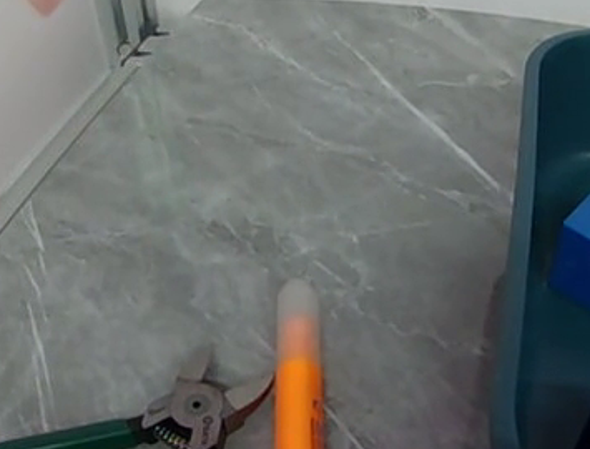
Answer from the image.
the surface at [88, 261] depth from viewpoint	28.7 centimeters
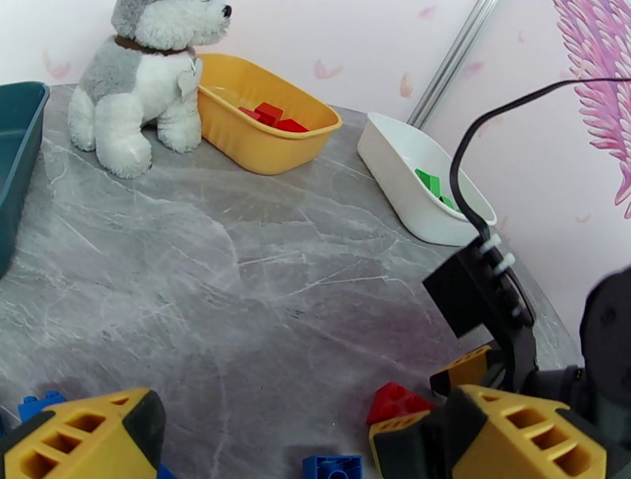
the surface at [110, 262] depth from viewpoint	21.7 centimeters
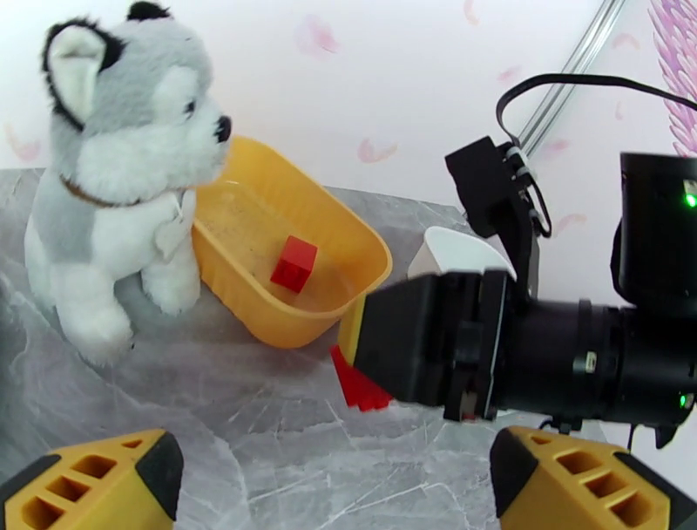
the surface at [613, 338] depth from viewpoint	12.2 centimeters
